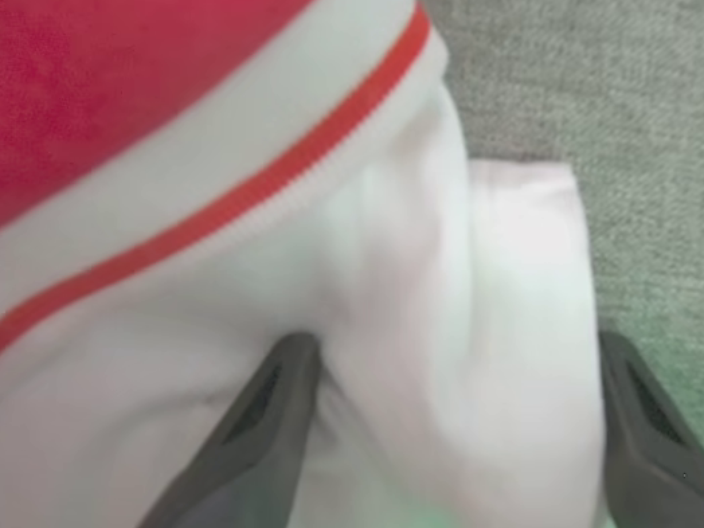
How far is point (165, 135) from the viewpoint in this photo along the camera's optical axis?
0.090 metres

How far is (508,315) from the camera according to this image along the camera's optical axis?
8.7cm

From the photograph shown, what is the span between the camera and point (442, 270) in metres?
0.085

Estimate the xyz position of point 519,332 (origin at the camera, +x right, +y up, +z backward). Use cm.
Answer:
(2.2, -0.9, -8.7)

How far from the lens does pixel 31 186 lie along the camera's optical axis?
0.094 meters

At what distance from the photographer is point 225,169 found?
88 mm

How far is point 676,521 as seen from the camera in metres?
0.069

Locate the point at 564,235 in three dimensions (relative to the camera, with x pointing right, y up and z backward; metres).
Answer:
(0.029, 0.004, -0.090)

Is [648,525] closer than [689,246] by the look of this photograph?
Yes

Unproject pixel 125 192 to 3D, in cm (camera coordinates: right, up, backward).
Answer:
(-3.0, 0.9, -9.1)

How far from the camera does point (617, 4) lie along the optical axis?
10.0 cm

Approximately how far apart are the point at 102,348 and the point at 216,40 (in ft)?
0.144

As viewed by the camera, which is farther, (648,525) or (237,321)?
(237,321)

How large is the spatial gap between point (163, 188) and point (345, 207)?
24 millimetres

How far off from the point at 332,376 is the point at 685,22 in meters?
0.078

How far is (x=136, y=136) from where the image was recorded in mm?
91

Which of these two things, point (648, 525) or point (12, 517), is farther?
point (12, 517)

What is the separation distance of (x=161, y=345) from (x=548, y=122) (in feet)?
0.214

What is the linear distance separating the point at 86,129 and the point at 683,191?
87mm

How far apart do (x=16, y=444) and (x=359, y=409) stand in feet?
0.148

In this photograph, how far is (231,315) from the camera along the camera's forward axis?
0.095 m
